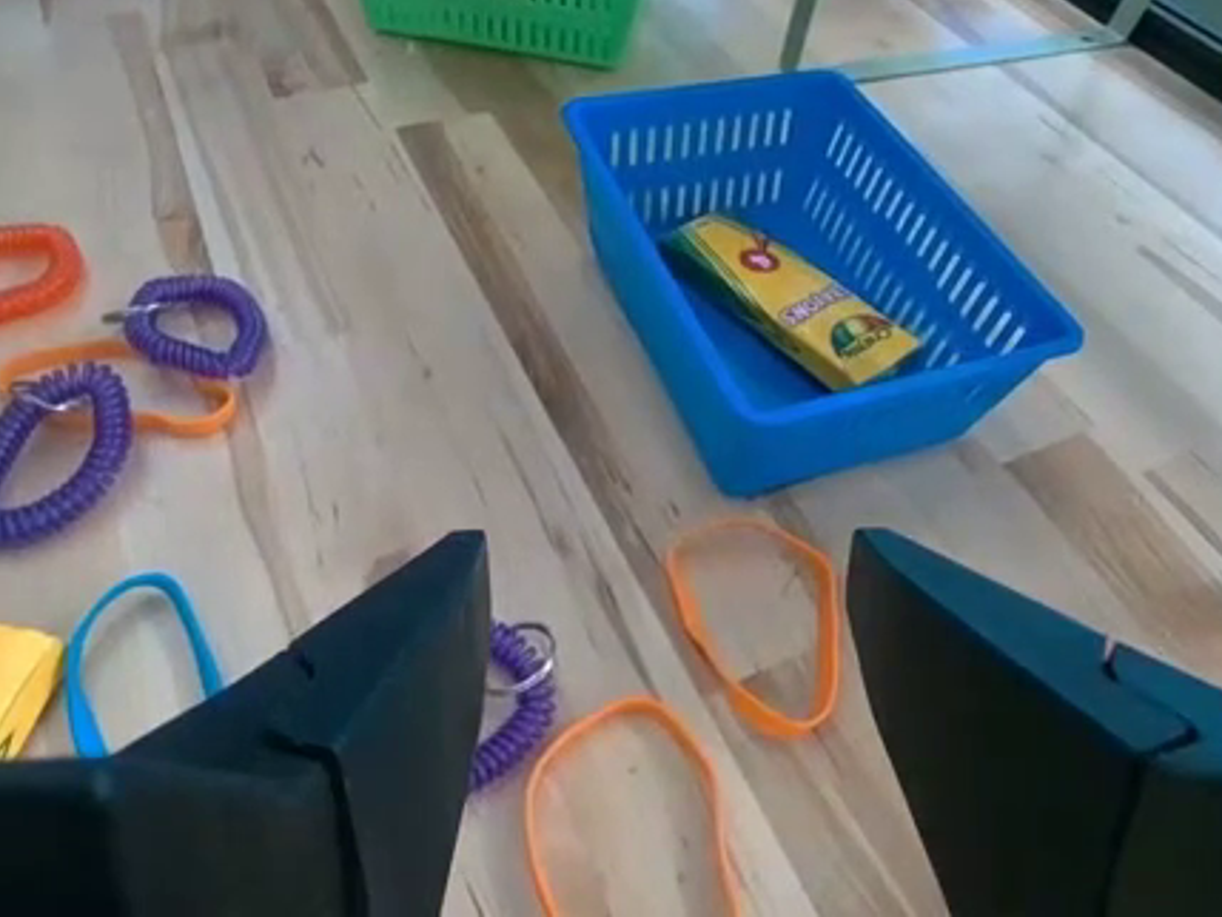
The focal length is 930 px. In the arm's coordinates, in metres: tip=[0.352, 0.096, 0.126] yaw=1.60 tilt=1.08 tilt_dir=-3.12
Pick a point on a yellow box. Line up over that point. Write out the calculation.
Yellow box: pixel (790, 291)
Where the gripper would land: (637, 879)
Gap right in the picture ≈ 0.056 m
Gap up in the picture ≈ 0.186 m
Picture right, in the arm's axes = (cos(yaw), sin(yaw)) = (cos(1.60), sin(1.60)) = (-0.029, 1.000)
Picture up, in the arm's axes = (-sin(yaw), cos(yaw)) = (-1.000, -0.029)
Move = gap right · picture right + gap up · picture up = 0.056 · (-0.029, 1.000) + 0.186 · (-1.000, -0.029) = (-0.188, 0.051) m
Target = tip + move = (0.352, 0.096) + (-0.188, 0.051) = (0.164, 0.147) m
Distance to move = √((-0.188)² + 0.051²) = 0.195 m
Already lined up (within 0.02 m)? 0.195 ≥ 0.02, so no
